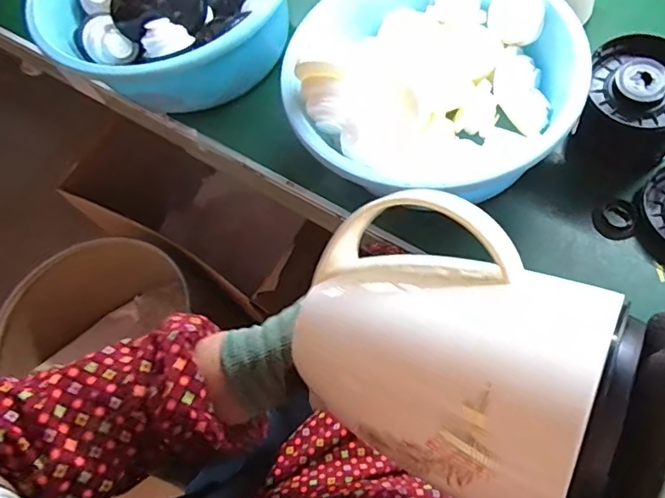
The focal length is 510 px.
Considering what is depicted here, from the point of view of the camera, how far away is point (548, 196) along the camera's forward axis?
655mm

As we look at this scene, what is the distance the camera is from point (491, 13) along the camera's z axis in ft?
2.186

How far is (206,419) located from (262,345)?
59mm

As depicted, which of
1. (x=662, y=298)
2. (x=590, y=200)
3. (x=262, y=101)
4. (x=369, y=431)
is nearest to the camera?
(x=369, y=431)

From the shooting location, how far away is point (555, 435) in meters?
0.227

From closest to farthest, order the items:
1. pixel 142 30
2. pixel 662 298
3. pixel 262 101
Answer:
pixel 662 298
pixel 142 30
pixel 262 101

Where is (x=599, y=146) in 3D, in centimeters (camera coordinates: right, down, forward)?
(35.1, -13.5, 61.6)

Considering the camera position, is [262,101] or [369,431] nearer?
[369,431]

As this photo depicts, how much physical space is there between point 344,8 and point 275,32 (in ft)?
0.432

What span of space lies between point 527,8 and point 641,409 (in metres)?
0.594

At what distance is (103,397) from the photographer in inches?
14.82

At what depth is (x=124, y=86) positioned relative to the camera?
73.0 centimetres

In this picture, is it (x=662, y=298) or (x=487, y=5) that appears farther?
(x=487, y=5)

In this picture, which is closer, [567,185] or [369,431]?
[369,431]

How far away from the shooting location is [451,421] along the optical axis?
25.5 centimetres

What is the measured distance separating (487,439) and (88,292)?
1295mm

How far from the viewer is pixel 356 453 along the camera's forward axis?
0.523 meters

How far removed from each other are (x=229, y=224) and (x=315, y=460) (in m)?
1.188

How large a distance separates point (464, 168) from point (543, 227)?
13.5 centimetres

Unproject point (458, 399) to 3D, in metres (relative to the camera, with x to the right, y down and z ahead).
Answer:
(0.066, 0.078, 0.253)

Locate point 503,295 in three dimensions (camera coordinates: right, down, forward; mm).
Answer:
(98, 26, 275)

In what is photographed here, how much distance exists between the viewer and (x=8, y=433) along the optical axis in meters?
0.360

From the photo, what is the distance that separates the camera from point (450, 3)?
27.13 inches
